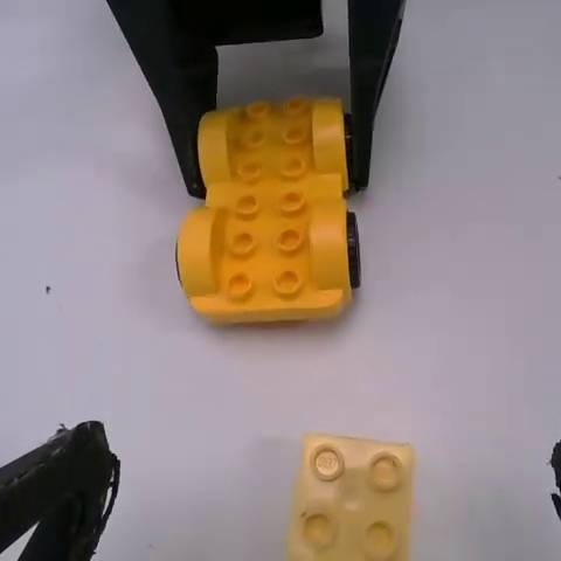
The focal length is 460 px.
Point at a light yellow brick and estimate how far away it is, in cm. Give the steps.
Position in the image: (353, 497)
Edges: (293, 496), (412, 505)
Span in pixels = sqrt((412 - 293)**2 + (505 - 496)**2) = 119 px
Physical span ~ 3.3 cm
Depth = focal length * physical span / span in pixels = 460 * 3.3 / 119 = 12.8 cm
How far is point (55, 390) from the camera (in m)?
0.16
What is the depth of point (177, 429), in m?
0.15
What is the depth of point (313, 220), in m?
0.15
